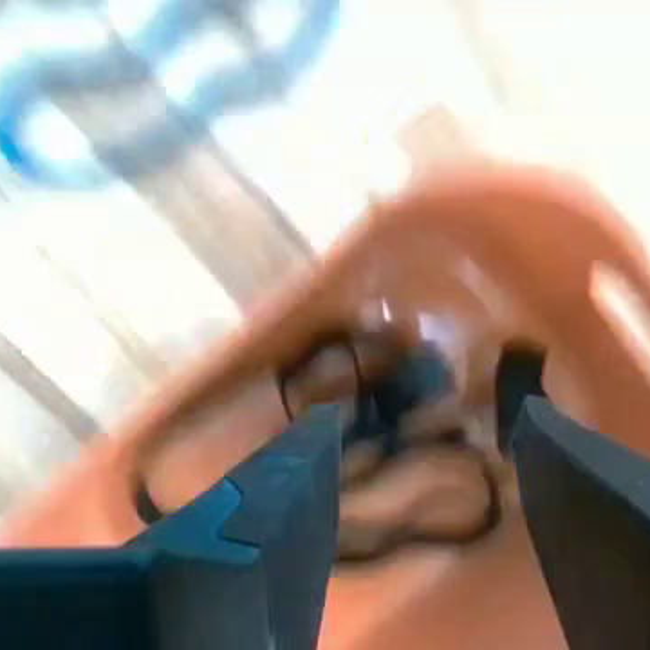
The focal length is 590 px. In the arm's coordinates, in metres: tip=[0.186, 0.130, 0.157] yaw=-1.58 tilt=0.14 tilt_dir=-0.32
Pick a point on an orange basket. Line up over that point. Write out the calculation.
Orange basket: pixel (499, 259)
Spot straight below the gripper: (388, 284)
Gap right in the picture ≈ 0.049 m
Gap up in the picture ≈ 0.012 m
Picture right, in the arm's axes = (cos(yaw), sin(yaw)) = (cos(-1.58), sin(-1.58)) = (-0.009, -1.000)
Picture up, in the arm's axes = (-sin(yaw), cos(yaw)) = (1.000, -0.009)
Move = gap right × picture right + gap up × picture up = 0.049 × (-0.009, -1.000) + 0.012 × (1.000, -0.009) = (0.012, -0.049) m
Target = tip + move = (0.186, 0.130) + (0.012, -0.049) = (0.198, 0.081) m
Distance to move = √(0.012² + (-0.049)²) = 0.050 m
Already lined up (within 0.02 m)? 0.050 ≥ 0.02, so no
